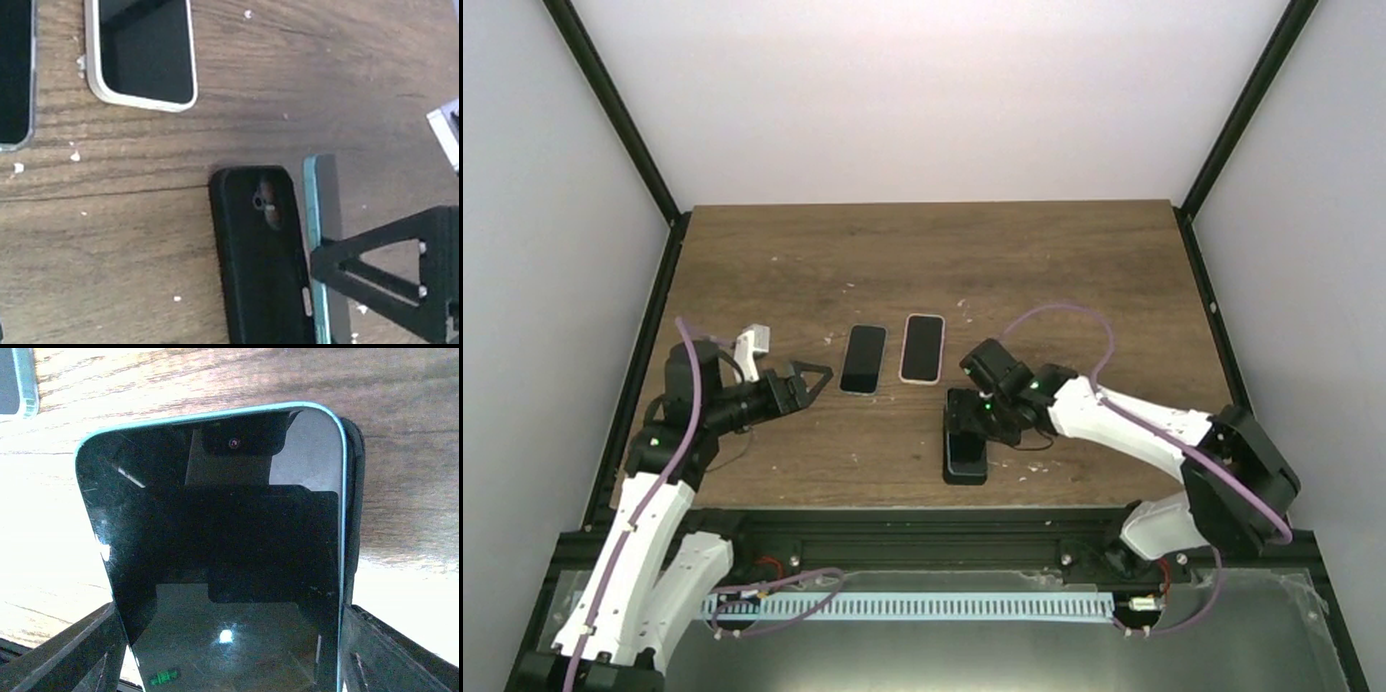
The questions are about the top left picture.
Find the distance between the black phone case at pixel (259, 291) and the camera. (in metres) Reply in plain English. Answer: The black phone case at pixel (259, 291) lies at roughly 0.39 m from the camera.
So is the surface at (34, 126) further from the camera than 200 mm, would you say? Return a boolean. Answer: True
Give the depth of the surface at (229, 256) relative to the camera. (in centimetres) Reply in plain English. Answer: From the viewpoint of this photo, the surface at (229, 256) is 38 cm away.
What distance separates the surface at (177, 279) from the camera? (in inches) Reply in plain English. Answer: The depth of the surface at (177, 279) is 14 in.
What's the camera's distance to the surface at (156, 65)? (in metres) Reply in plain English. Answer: The distance from the camera to the surface at (156, 65) is 0.35 m.
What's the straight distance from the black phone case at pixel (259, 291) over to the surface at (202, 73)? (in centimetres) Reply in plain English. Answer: The actual distance between the black phone case at pixel (259, 291) and the surface at (202, 73) is close to 15 cm.
